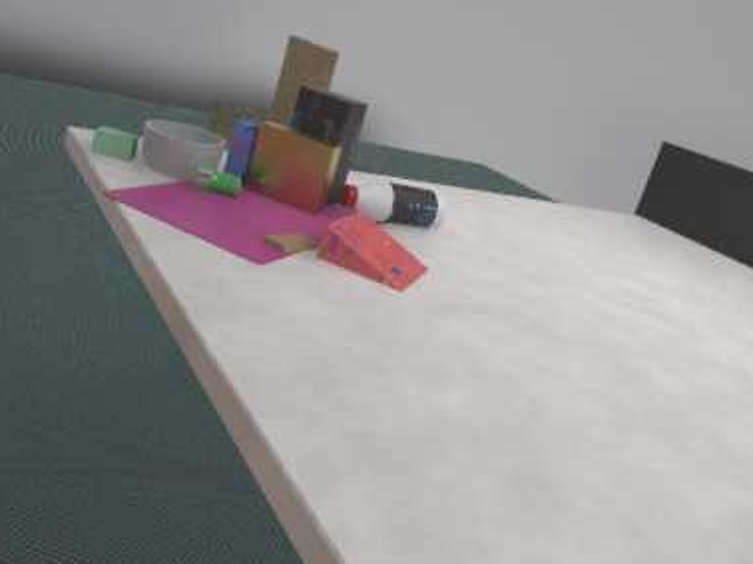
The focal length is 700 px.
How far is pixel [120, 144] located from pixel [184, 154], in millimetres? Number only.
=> 89
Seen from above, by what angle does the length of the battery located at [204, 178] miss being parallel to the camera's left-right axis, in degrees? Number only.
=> 2
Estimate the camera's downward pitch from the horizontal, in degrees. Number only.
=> 20
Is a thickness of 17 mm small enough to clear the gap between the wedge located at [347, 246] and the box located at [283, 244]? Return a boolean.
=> False
